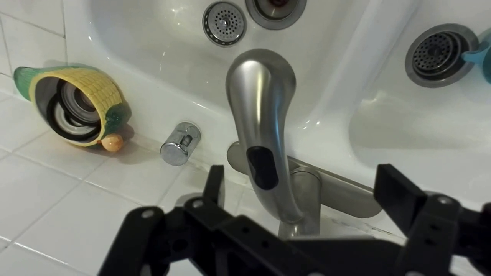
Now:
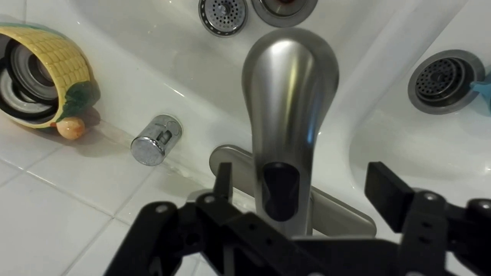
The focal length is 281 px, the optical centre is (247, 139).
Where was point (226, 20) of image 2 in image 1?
[228, 31]
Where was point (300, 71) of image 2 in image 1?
[264, 81]
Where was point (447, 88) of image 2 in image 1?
[446, 60]
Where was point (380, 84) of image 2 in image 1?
[364, 71]
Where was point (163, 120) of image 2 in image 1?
[184, 126]
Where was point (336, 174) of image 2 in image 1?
[339, 154]
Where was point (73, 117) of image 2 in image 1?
[113, 134]
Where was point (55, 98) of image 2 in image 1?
[97, 120]
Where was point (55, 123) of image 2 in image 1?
[100, 140]
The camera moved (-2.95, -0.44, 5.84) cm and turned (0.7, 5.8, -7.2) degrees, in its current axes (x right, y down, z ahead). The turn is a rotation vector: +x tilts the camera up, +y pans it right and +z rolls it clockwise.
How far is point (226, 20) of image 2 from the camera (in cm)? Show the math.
In image 1: (228, 31)
Lens distortion: small
Without the rotation = (228, 31) rotated by (-0.7, -5.8, 7.2) degrees = (213, 31)
Parallax in x = 213 − 226 = -13 px
Pixels from centre = 213 − 247 = -34 px
Depth = (focal length × move right − pixels from centre × move ahead) / parallax = (281 × (-2.95) − (-34) × 5.84) / (-13) = (-828.95 − (-198.56)) / (-13) = -630.39 / (-13) = 48.5 cm
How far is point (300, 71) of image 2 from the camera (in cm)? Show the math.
In image 1: (264, 81)
Lens distortion: small
Without the rotation = (264, 81) rotated by (-0.7, -5.8, 7.2) degrees = (242, 85)
Parallax in x = 242 − 300 = -58 px
Pixels from centre = 242 − 247 = -5 px
Depth = (focal length × move right − pixels from centre × move ahead) / parallax = (281 × (-2.95) − (-5) × 5.84) / (-58) = (-828.95 − (-29.2)) / (-58) = -799.75 / (-58) = 13.8 cm
